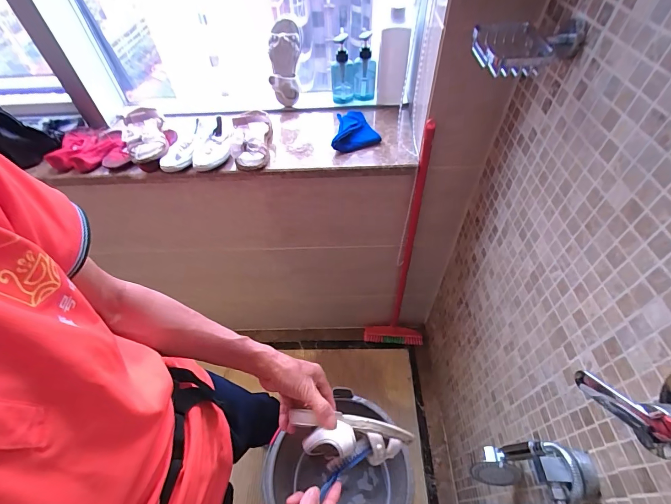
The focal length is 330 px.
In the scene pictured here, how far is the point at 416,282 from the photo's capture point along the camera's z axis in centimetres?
115.9

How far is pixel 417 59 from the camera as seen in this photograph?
0.710 metres

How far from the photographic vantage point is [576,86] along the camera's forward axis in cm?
44.7

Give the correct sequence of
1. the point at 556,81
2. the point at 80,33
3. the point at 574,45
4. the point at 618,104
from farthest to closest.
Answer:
the point at 80,33 → the point at 556,81 → the point at 574,45 → the point at 618,104

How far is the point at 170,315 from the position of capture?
0.420 m

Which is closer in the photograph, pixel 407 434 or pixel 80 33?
pixel 407 434

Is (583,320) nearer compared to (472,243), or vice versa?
(583,320)

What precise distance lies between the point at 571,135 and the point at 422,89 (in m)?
0.361

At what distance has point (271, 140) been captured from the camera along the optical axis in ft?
2.759

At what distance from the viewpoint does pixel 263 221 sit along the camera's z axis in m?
0.936

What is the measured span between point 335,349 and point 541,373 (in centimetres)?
92.7

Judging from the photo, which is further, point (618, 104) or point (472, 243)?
point (472, 243)

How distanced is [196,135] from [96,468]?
0.727 m

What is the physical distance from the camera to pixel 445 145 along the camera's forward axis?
0.759 meters

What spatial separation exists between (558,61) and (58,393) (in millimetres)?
675

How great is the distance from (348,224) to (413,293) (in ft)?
1.422

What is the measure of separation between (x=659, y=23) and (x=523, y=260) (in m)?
0.371

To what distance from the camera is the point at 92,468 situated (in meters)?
0.247

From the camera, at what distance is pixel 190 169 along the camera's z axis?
29.23 inches

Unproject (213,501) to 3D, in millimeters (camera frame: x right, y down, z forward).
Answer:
(-154, 314, 413)

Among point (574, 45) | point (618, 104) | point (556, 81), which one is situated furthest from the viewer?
point (556, 81)

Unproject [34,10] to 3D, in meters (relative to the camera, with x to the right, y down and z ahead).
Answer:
(-0.576, -0.462, 0.627)

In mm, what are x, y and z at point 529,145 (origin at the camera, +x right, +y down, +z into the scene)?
(337, -185, 569)
